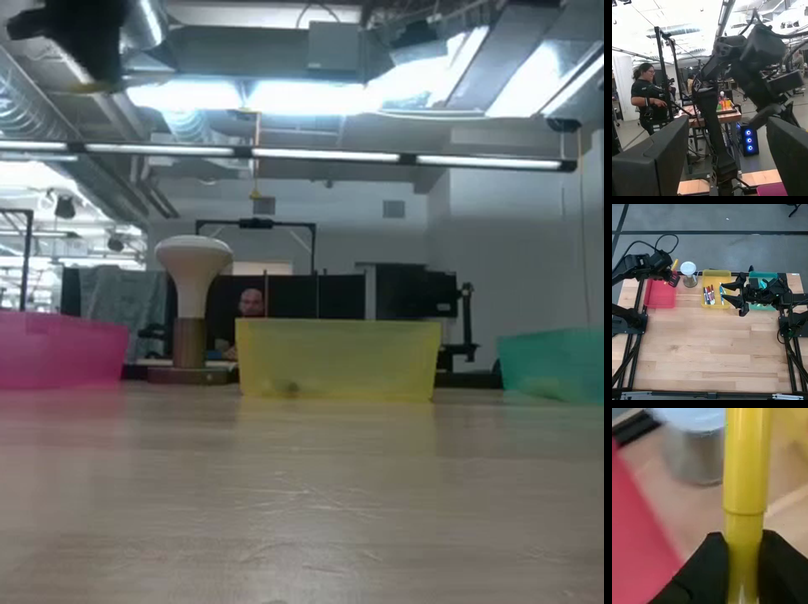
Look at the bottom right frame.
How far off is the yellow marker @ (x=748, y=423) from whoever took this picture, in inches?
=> about 3.6 inches
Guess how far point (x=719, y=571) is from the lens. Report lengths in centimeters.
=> about 7.9 centimeters
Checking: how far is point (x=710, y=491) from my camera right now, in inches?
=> about 16.8 inches
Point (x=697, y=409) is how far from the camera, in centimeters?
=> about 27.3 centimeters
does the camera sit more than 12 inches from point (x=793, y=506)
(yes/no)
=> yes
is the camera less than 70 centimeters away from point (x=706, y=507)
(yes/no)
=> yes
